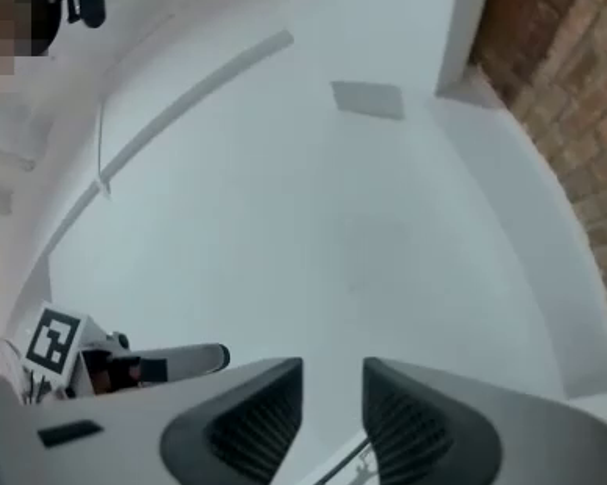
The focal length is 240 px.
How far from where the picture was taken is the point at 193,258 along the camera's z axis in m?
0.862

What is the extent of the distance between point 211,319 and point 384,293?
59.4 cm

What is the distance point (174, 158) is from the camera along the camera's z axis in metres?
0.976

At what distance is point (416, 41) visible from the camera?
1.416ft

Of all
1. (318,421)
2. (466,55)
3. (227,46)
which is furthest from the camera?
(227,46)

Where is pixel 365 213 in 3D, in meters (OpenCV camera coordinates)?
(0.186, -0.088, 0.691)

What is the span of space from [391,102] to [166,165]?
3.175ft

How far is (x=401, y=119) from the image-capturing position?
685mm

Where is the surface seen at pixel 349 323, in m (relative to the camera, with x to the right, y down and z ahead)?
(0.132, 0.235, 0.657)

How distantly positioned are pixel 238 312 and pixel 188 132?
0.820m

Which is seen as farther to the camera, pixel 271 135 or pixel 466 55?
pixel 271 135

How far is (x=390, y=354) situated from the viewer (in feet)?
1.981

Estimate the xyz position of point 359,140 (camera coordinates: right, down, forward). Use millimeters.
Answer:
(180, -340, 729)

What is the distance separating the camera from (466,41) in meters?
0.359

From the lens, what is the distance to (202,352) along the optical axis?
18.6 cm

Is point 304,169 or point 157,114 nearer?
point 304,169

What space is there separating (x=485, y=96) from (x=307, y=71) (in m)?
0.669

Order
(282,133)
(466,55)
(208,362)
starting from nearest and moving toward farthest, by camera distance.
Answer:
(208,362) < (466,55) < (282,133)

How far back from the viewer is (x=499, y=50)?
350 millimetres

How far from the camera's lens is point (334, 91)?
2.227 feet

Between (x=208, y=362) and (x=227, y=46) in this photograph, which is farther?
(x=227, y=46)

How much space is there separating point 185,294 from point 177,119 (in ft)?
2.709

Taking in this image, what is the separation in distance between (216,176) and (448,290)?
890 mm
